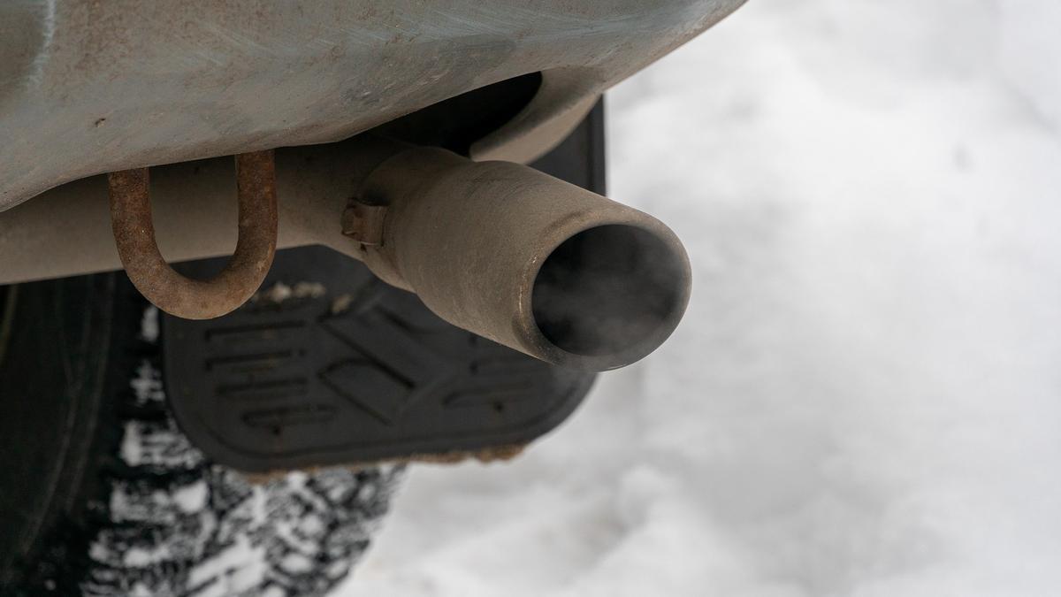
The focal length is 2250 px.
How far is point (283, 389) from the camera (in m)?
1.18
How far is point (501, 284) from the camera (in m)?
0.75
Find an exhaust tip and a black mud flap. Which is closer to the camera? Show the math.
Exhaust tip: at (611, 294), depth ≈ 78.7 cm
Black mud flap: at (360, 364), depth ≈ 119.8 cm
Compare the depths: 78.7 < 119.8
Answer: exhaust tip
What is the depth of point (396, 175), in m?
0.85
